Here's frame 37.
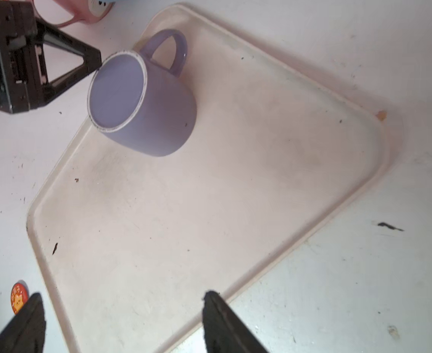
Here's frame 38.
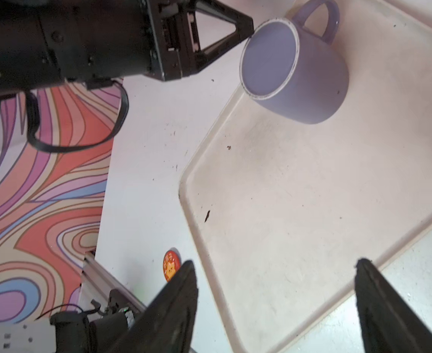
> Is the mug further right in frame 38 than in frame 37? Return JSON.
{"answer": "yes"}
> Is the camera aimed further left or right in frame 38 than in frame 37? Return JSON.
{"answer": "left"}
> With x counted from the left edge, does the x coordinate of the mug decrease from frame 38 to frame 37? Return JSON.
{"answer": "yes"}
